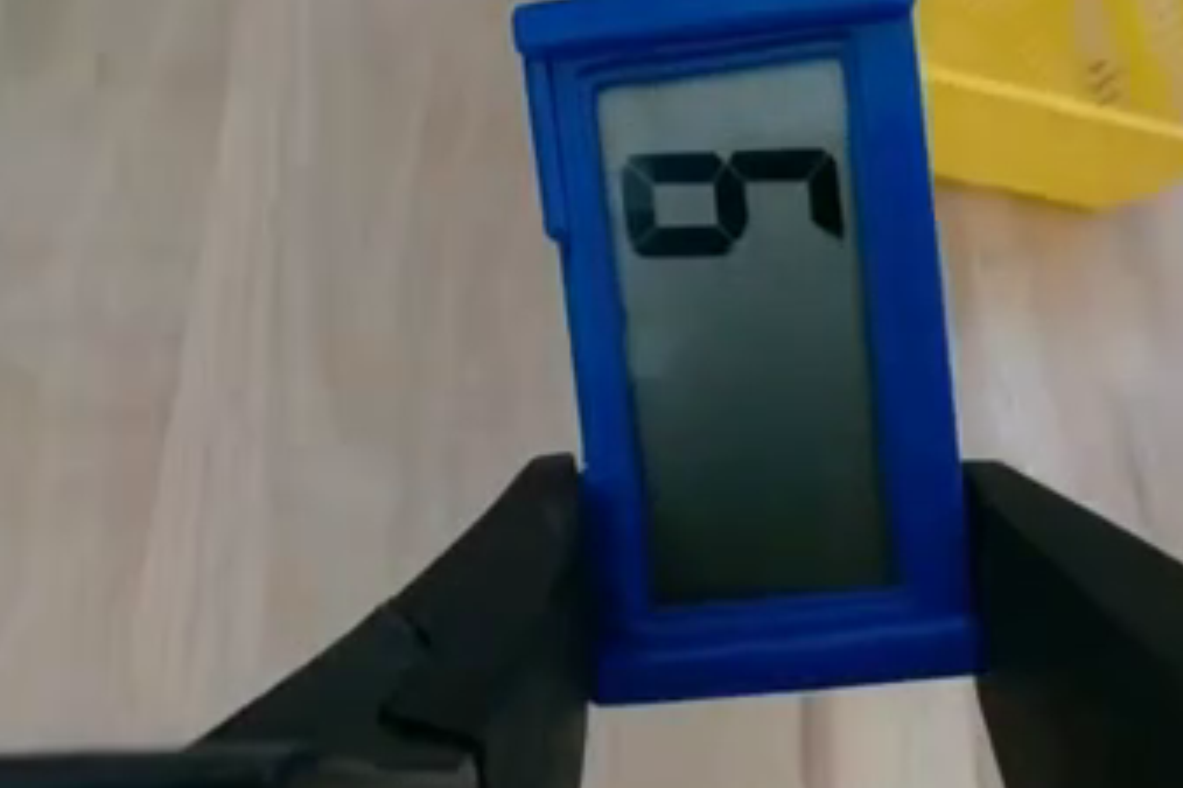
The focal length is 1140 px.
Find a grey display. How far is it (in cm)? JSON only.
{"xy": [743, 309], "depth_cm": 10.1}
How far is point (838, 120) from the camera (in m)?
0.098
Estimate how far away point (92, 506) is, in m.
0.214
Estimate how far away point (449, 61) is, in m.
0.293
